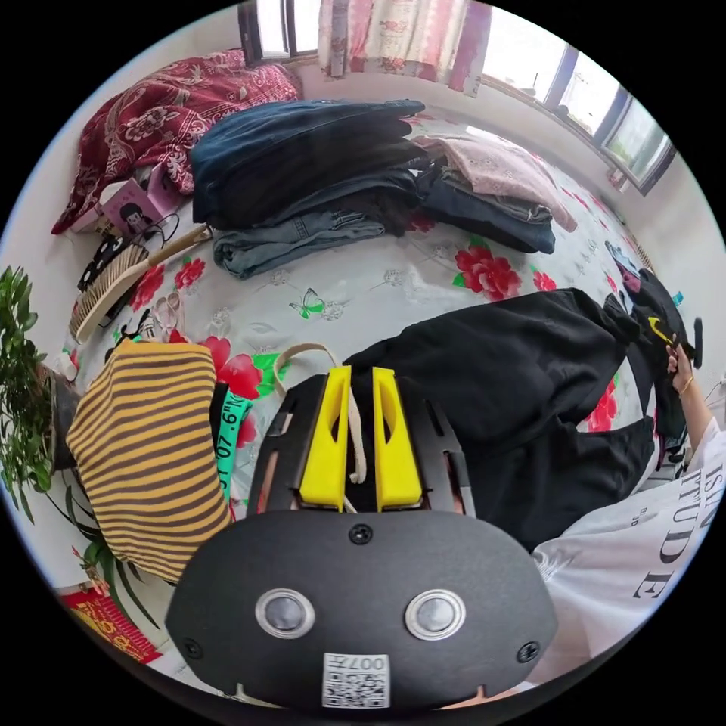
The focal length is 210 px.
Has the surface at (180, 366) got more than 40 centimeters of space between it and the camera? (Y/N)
N.
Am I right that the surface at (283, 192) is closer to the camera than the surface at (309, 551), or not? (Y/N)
N.
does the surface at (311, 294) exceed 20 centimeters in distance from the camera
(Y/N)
Y.
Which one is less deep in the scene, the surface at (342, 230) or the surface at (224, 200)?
surface at (224, 200)
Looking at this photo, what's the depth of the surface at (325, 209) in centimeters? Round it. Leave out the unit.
29
